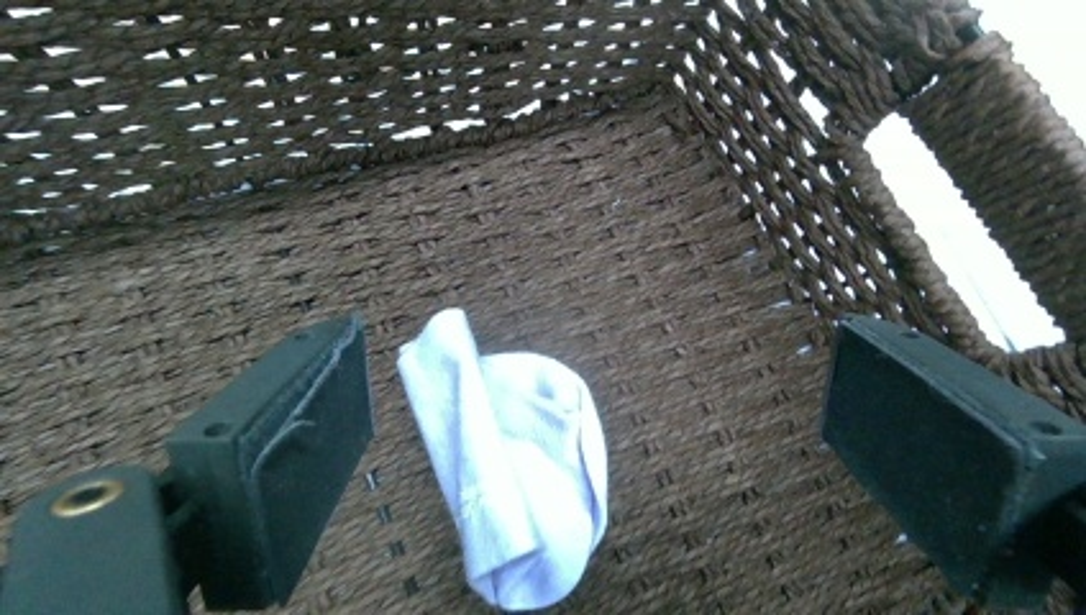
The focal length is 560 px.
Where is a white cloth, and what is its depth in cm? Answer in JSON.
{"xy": [464, 403], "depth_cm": 17.0}
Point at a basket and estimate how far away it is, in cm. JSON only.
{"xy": [557, 165], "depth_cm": 24.2}
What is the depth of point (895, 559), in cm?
20.8
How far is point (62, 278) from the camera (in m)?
0.194
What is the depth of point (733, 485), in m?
0.209
